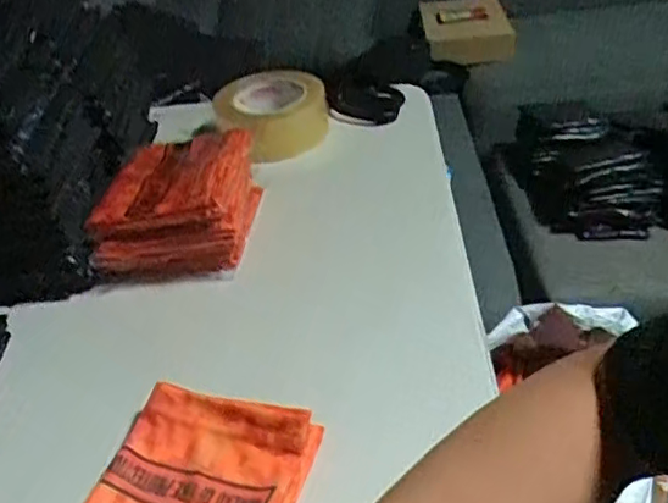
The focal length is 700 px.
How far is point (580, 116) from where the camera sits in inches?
54.70

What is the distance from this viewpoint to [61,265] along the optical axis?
57.8 cm

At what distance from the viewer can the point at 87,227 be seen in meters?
0.590

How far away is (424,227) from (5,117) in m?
0.410

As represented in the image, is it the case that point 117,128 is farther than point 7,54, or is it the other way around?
point 117,128

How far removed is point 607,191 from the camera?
1.295 metres

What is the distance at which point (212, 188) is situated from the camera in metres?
0.563

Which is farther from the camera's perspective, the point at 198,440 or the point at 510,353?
the point at 510,353

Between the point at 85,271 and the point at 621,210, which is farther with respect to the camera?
the point at 621,210

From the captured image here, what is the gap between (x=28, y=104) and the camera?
20.92 inches

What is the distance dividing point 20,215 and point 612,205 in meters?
1.077

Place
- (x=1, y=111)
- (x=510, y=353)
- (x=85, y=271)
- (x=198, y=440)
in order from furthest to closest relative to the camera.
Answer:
(x=510, y=353)
(x=85, y=271)
(x=1, y=111)
(x=198, y=440)

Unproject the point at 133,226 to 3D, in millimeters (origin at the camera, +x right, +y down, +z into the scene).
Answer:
(-165, -21, 577)

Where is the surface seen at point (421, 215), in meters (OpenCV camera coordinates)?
(0.092, -0.038, 0.746)

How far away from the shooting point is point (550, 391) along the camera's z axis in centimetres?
39.0

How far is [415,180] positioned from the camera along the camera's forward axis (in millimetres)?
755

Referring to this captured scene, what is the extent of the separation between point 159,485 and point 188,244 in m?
0.209

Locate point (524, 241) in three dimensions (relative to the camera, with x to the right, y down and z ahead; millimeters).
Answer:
(360, -20, 1328)

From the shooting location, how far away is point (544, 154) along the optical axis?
5.162 ft

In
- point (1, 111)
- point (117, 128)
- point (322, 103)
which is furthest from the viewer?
point (322, 103)

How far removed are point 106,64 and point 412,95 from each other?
0.336 m

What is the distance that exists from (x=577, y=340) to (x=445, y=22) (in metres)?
1.059

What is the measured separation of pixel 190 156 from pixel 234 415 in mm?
268
